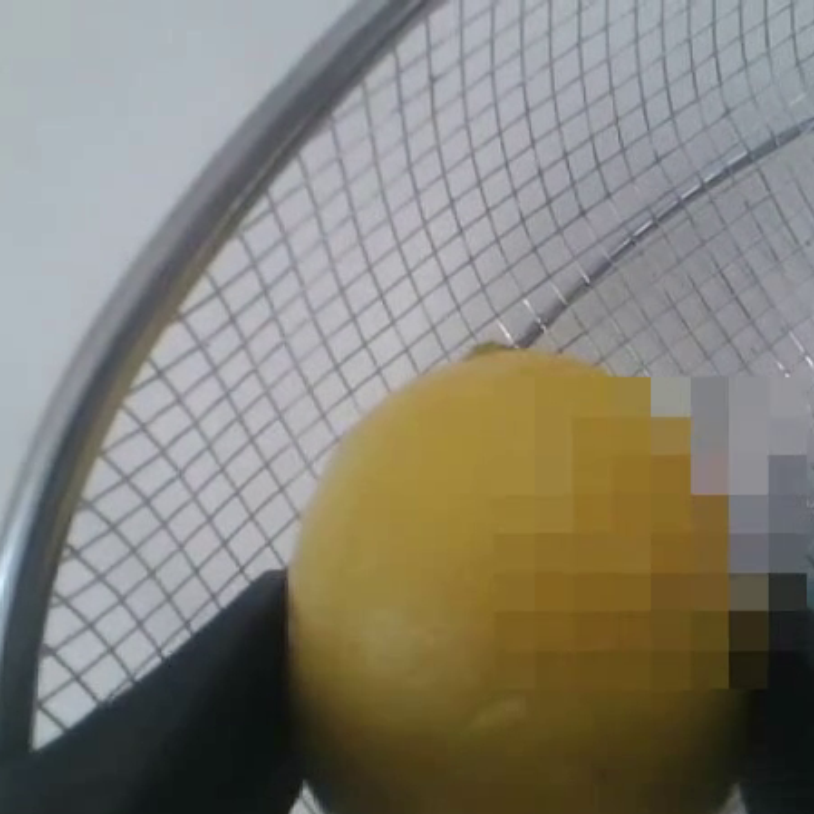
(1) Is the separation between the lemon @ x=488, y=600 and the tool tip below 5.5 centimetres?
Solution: yes
